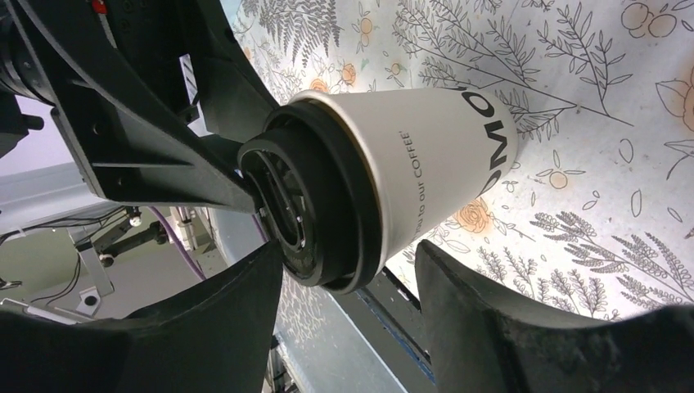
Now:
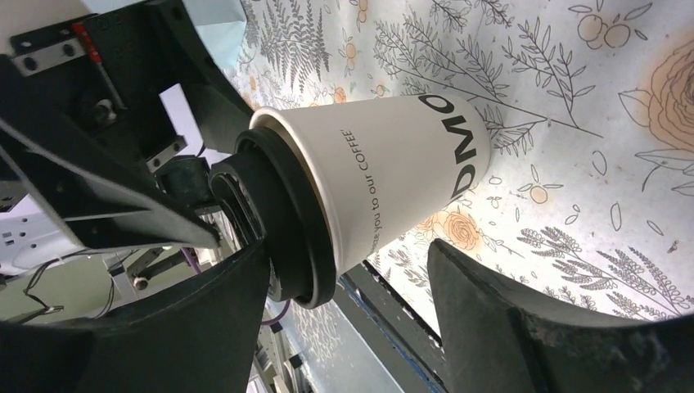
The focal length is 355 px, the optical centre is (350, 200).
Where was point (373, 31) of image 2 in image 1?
[394, 7]
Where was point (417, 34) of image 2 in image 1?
[444, 13]
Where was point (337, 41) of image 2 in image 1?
[351, 15]
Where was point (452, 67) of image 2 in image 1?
[479, 49]
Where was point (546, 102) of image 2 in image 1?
[577, 89]
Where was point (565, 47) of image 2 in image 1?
[606, 34]
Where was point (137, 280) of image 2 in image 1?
[102, 257]
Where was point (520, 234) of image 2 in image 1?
[533, 218]
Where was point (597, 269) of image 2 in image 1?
[610, 253]
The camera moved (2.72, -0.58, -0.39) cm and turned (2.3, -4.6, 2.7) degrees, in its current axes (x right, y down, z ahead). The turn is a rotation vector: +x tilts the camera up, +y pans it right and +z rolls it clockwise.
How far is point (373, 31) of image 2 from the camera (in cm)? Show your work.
Same point in image 1: (394, 7)
Lens distortion: small
Corrected for the turn = (394, 7) rotated by (-2.3, 4.6, -2.7) degrees = (413, 20)
Parallax in x = 413 - 373 = 40 px
Pixels from centre = 413 - 350 = 63 px
Depth = (focal length * move right - pixels from centre * move ahead) / parallax = (355 * 2.72 - 63 * (-0.39)) / 40 = (965.6 - (-24.57)) / 40 = 990.17 / 40 = 24.8 cm
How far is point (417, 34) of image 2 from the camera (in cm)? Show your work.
Same point in image 1: (444, 13)
Lens distortion: small
Corrected for the turn = (444, 13) rotated by (-2.3, 4.6, -2.7) degrees = (464, 22)
Parallax in x = 464 - 417 = 47 px
Pixels from centre = 464 - 350 = 114 px
Depth = (focal length * move right - pixels from centre * move ahead) / parallax = (355 * 2.72 - 114 * (-0.39)) / 47 = (965.6 - (-44.46)) / 47 = 1010.06 / 47 = 21.5 cm
